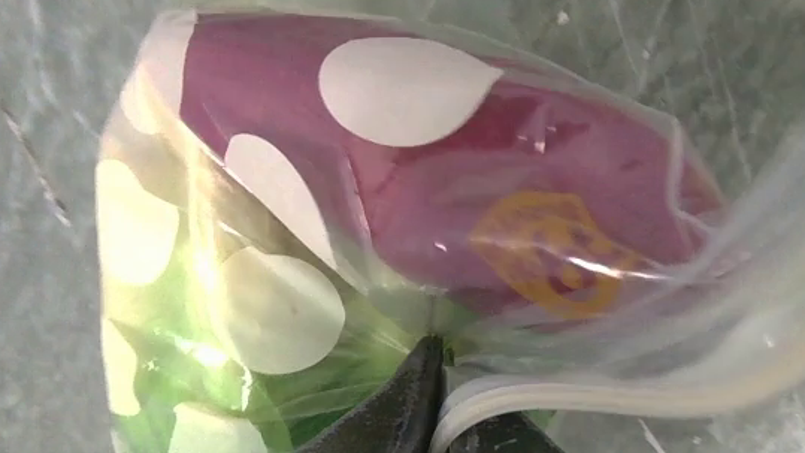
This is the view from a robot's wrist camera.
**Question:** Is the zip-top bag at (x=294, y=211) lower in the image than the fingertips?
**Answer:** No

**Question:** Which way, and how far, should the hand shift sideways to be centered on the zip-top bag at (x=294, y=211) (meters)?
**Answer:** Left 0.033 meters

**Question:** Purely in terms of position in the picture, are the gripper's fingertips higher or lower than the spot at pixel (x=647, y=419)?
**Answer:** Higher

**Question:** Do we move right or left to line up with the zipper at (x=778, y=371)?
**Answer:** Right

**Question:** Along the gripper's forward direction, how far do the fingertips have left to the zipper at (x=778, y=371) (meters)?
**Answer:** ~0.037 meters

